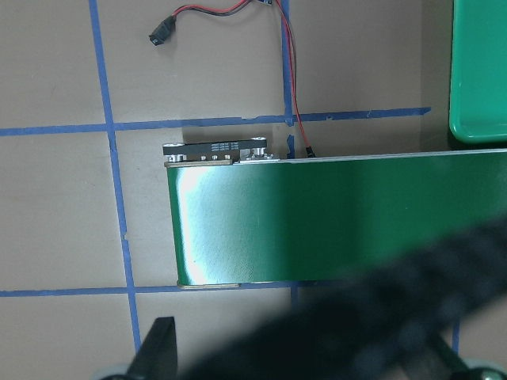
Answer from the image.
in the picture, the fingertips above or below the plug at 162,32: below
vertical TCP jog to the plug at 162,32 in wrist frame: up by 21.8 centimeters
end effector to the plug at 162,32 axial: 31.3 centimeters
